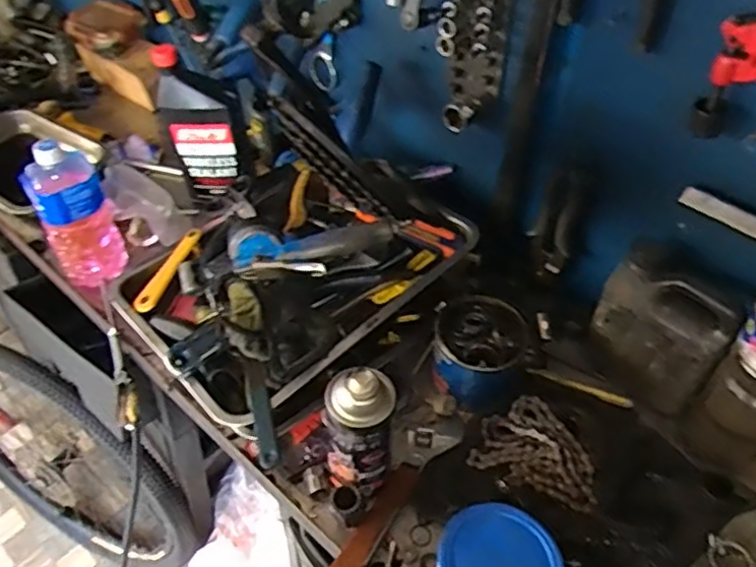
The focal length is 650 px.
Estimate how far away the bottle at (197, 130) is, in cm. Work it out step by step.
Edges: (157, 44), (225, 193)
Real size: about 23.3 cm
Size in pixels = sqrt((225 - 157)^2 + (193 - 44)^2) = 164 px
Distance from the camera = focal length * real size / size in pixels = 650 * 23.3 / 164 = 92.3 cm
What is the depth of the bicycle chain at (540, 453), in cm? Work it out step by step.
Edges: (469, 452), (597, 504)
Real size: about 14.9 cm
Size in pixels = sqrt((597 - 469)^2 + (504 - 452)^2) = 138 px
Distance from the camera = focal length * real size / size in pixels = 650 * 14.9 / 138 = 70.2 cm
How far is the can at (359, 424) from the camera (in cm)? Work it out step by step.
Edges: (374, 368), (361, 494)
Real size: about 12.3 cm
Size in pixels = sqrt((374 - 361)^2 + (494 - 368)^2) = 127 px
Distance from the camera = focal length * real size / size in pixels = 650 * 12.3 / 127 = 63.0 cm
